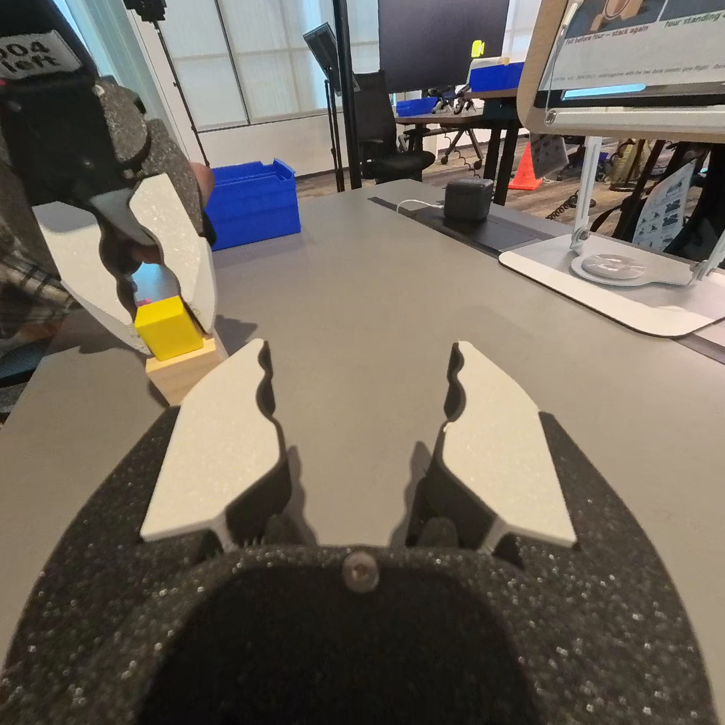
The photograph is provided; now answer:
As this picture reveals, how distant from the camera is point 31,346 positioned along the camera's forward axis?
0.479 metres

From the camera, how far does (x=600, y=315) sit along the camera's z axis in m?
0.316

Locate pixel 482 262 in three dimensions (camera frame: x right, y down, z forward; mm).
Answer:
(170, -142, 432)

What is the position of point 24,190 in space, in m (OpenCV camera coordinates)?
(-0.180, -0.092, 0.162)

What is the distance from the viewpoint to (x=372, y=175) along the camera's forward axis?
244.4 cm

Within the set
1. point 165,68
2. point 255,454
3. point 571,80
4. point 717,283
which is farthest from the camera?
point 165,68

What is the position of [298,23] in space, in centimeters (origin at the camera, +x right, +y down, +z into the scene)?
(-81.4, -433.1, 389.1)

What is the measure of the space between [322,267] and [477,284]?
0.228 metres

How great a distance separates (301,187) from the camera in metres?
4.293

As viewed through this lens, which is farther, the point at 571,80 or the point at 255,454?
the point at 571,80

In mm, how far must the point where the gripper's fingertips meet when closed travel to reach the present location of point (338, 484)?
111

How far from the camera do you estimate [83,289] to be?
165 millimetres

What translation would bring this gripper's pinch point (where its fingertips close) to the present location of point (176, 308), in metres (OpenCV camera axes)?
(-0.105, -0.021, 0.029)

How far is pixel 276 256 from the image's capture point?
0.517 m

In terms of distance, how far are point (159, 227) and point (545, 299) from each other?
367 millimetres

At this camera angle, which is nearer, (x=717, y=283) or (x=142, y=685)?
(x=142, y=685)

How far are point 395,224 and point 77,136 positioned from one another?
1.621 feet

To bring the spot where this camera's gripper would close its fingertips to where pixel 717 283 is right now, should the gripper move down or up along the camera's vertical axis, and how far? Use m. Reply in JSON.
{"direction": "up", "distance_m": 0.077}

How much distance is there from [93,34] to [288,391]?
5.247m

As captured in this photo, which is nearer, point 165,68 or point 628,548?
point 628,548

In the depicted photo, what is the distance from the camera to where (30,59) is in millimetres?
146

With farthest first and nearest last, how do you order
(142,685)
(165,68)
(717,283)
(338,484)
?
(165,68)
(717,283)
(338,484)
(142,685)

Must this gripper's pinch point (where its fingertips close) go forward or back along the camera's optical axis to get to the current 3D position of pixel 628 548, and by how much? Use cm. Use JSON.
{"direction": "back", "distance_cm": 8.7}

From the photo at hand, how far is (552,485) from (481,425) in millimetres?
21

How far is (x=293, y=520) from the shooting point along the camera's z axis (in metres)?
0.188

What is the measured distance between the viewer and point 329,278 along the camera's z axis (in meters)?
0.440

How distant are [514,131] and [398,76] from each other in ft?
7.756
